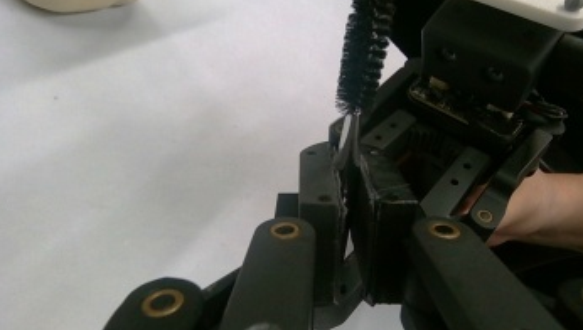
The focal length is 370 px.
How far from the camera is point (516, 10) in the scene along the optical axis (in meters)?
0.126

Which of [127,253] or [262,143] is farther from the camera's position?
[262,143]

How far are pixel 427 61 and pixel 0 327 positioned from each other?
0.199 metres

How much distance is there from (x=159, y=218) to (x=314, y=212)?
0.136 meters

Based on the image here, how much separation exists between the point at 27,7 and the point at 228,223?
0.166 m

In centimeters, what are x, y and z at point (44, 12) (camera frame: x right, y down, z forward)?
(-14.2, -8.8, 21.5)

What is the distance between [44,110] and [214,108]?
99 mm

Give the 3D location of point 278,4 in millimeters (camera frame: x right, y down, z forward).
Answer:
(-12, -163, 372)

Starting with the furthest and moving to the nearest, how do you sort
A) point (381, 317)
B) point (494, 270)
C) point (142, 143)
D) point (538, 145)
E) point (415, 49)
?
point (415, 49) → point (381, 317) → point (142, 143) → point (538, 145) → point (494, 270)

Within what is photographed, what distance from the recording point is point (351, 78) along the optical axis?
9.7 cm

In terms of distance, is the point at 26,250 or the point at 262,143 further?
the point at 262,143

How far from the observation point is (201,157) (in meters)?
0.230

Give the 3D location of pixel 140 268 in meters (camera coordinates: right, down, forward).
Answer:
(-0.072, 0.050, 0.177)

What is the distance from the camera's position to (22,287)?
14.8 cm

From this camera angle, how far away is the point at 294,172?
0.886ft

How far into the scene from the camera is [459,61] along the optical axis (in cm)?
14.4

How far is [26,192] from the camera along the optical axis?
165mm

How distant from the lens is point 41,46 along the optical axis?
204 millimetres

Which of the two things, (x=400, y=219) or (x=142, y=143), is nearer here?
(x=400, y=219)

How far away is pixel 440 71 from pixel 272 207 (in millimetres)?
136

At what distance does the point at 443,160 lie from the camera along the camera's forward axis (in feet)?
0.548

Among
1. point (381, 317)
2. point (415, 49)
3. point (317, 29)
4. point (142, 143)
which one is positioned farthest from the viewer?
point (415, 49)

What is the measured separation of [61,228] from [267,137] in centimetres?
14.4
